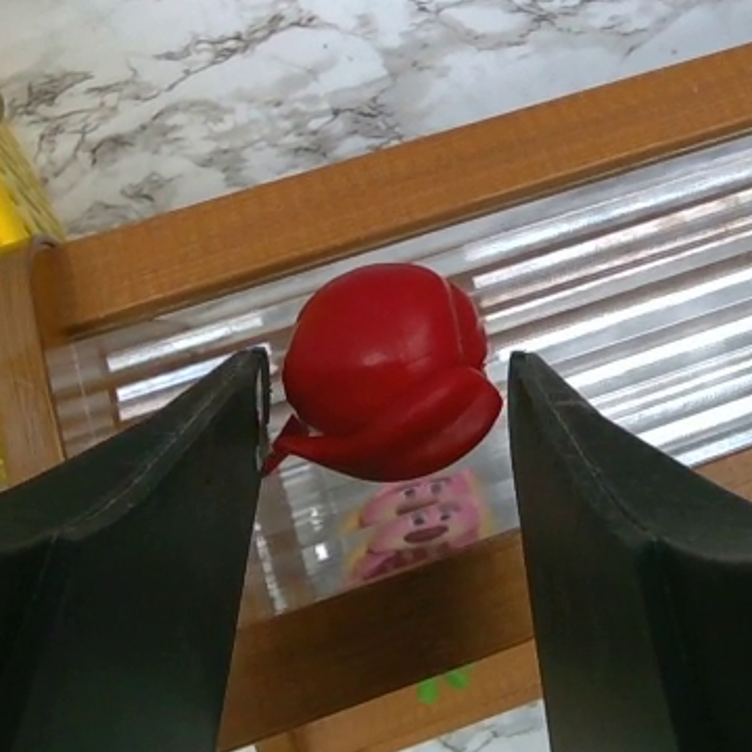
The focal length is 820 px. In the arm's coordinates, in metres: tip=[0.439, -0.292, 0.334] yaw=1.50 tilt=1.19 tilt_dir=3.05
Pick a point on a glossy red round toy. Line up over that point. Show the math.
Glossy red round toy: pixel (389, 393)
Spot straight below the gripper: (386, 370)
Offset right in the image ≈ 0.000 m
Offset up in the image ≈ -0.009 m
Image right, in the arm's axes = (cos(yaw), sin(yaw)) = (cos(1.50), sin(1.50)) = (0.071, 0.997)
Image up, in the arm's axes = (-sin(yaw), cos(yaw)) = (-0.997, 0.071)
Move = offset right × image right + offset up × image up = 0.000 × (0.071, 0.997) + (-0.009) × (-0.997, 0.071) = (0.009, -0.001) m
Goal = tip + move = (0.439, -0.292) + (0.009, -0.001) = (0.448, -0.293) m
Distance to move = √(0.009² + (-0.001)²) = 0.009 m
Lined up before moving (within 0.02 m)? 0.009 < 0.02, so yes
